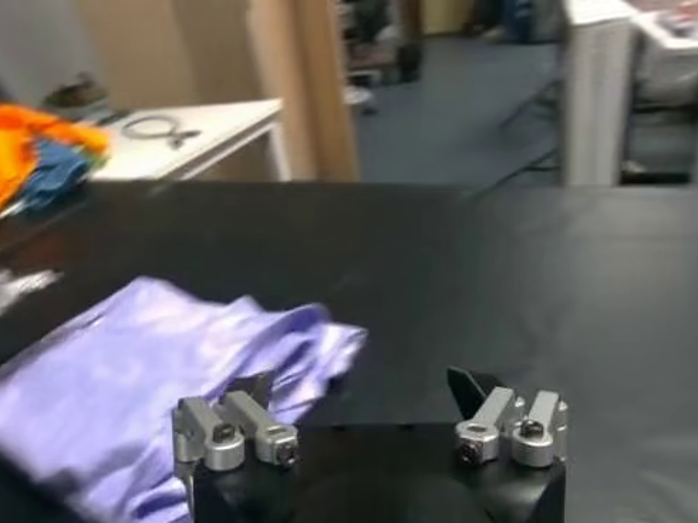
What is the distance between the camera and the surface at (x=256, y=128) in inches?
Approx. 46.3 inches
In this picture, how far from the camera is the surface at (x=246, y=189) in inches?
Approx. 30.6 inches
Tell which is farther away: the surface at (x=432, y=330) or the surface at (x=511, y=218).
The surface at (x=511, y=218)
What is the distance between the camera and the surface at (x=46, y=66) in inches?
Approx. 124.8 inches
